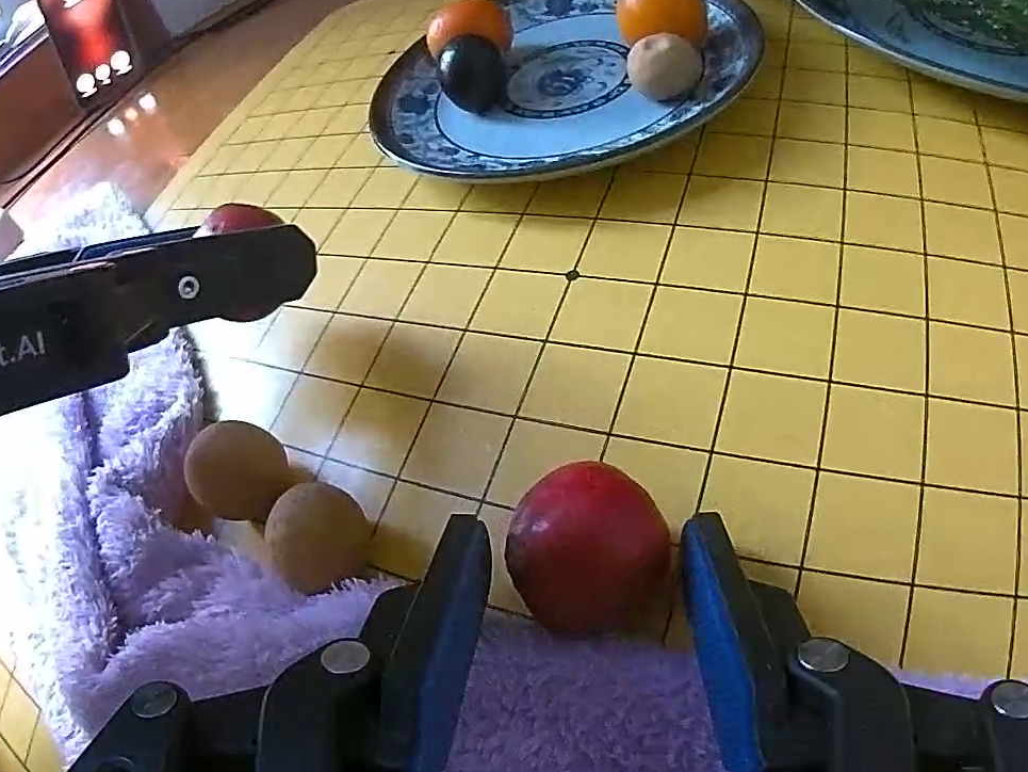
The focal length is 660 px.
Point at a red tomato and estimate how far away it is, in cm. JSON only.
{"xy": [589, 540], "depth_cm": 10.5}
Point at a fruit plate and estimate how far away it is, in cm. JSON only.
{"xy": [915, 38], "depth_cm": 20.8}
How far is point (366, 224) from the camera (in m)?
0.211
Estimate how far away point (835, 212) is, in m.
0.173
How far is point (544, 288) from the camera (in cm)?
17.7
